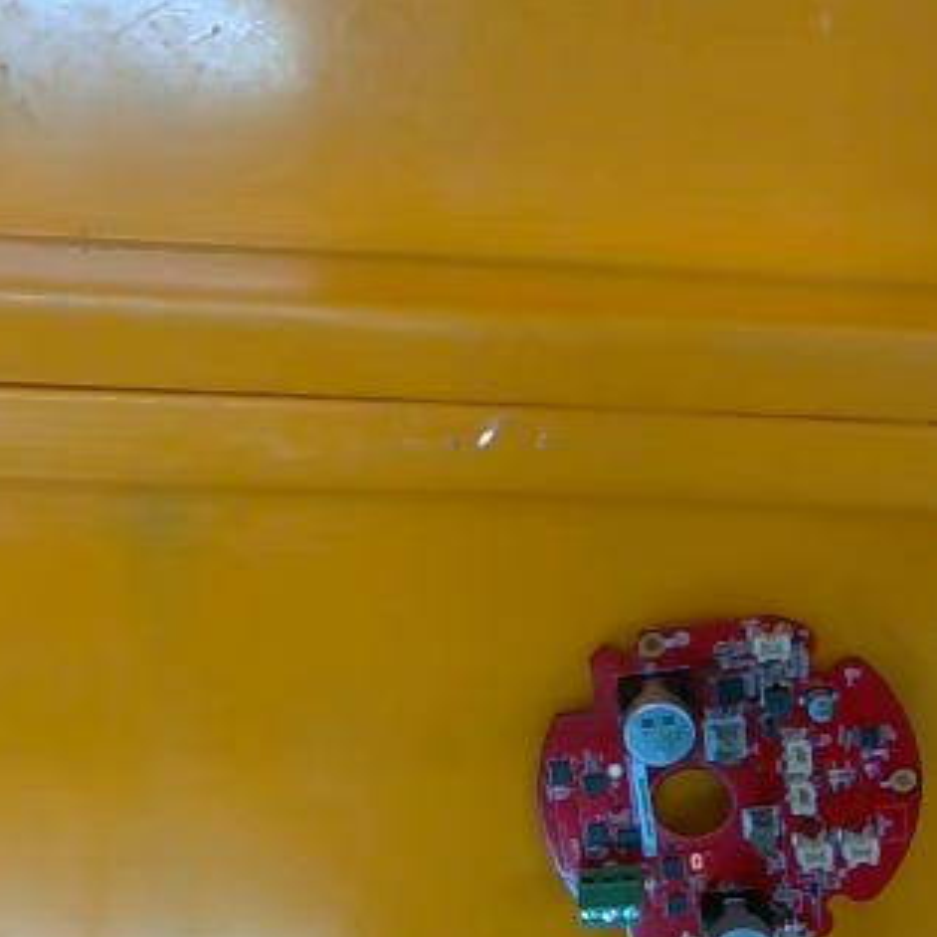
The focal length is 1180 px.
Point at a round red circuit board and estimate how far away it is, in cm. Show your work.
Pixel: (804, 789)
Opposite edges: (580, 714), (889, 877)
Size in pixels = sqrt((889 - 580)^2 + (877 - 714)^2) = 349 px
Real size: about 8.6 cm
Distance from the camera = focal length * real size / size in pixels = 1180 * 8.6 / 349 = 29.1 cm
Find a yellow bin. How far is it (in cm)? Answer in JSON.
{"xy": [231, 311], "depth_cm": 18.7}
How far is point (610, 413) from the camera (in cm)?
19.5
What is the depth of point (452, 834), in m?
0.293
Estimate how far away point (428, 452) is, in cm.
19.5
